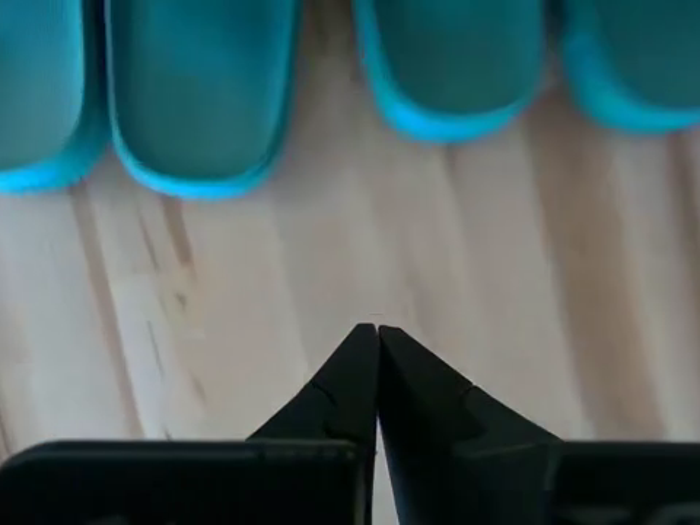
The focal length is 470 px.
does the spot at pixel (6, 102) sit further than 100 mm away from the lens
Yes.
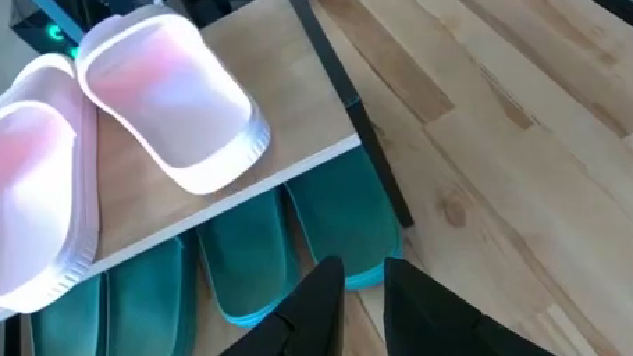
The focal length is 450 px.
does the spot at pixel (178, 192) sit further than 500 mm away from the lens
No.
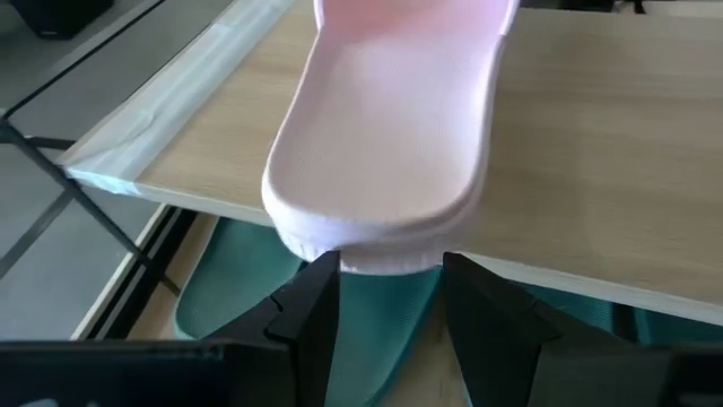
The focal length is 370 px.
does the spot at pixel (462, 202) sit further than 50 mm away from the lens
Yes.
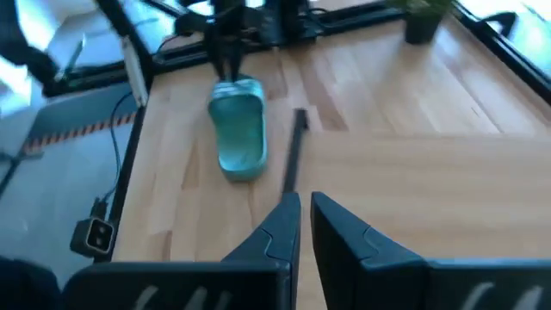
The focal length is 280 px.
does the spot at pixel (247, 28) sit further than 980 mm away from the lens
No.
